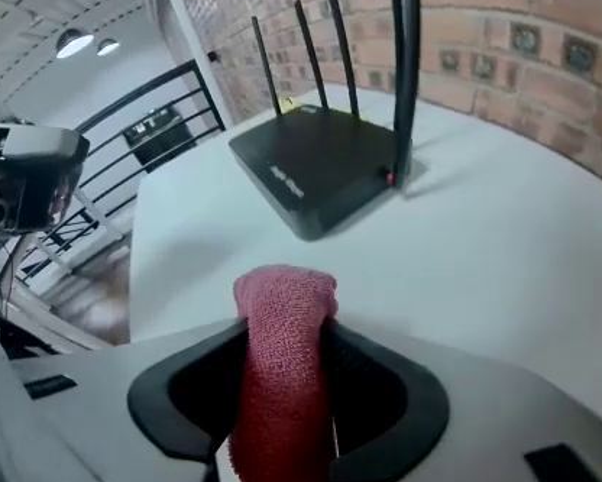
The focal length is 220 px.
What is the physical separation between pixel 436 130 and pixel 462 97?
10.4cm

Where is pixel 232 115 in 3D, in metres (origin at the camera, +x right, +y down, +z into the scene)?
(-0.565, -1.020, 1.543)

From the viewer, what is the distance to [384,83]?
41.5cm

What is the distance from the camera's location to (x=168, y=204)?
13.83 inches

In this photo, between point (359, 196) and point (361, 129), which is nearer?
point (359, 196)

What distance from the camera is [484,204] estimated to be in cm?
20.3

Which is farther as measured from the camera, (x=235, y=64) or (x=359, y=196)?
(x=235, y=64)

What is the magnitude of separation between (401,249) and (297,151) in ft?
0.565

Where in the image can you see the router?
(314, 178)

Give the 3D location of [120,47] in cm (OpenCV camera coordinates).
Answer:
(-337.6, -345.7, 230.2)

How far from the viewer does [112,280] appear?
139.3 centimetres

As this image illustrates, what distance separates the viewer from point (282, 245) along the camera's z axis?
24.0 centimetres

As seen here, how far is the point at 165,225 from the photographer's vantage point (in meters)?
0.316

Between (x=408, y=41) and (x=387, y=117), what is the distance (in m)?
0.270

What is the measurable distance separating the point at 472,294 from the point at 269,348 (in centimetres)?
17.3

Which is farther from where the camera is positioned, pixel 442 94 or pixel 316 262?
pixel 442 94

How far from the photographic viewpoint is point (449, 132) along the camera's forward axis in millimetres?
289

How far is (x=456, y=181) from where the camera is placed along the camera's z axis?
0.758ft

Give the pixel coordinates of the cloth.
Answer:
(285, 419)
